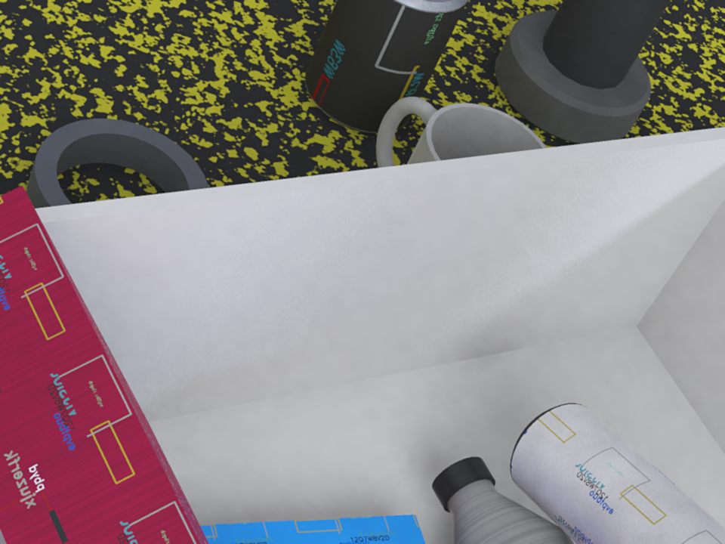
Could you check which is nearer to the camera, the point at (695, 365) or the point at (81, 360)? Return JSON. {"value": "point at (81, 360)"}
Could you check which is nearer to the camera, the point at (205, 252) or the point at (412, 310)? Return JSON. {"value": "point at (205, 252)"}
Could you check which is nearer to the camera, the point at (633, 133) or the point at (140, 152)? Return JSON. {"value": "point at (140, 152)"}
